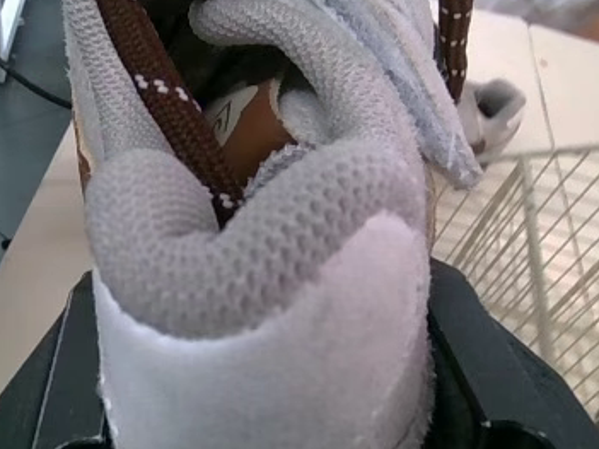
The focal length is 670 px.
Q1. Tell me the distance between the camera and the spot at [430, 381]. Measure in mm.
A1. 69

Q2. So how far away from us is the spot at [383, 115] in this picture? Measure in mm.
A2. 66

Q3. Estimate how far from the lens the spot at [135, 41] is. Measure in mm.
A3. 67

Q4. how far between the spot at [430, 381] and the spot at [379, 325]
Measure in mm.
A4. 13

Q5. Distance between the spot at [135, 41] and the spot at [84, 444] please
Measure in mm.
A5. 41

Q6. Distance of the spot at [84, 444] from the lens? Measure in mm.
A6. 60

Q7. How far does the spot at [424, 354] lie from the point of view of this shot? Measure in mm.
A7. 66

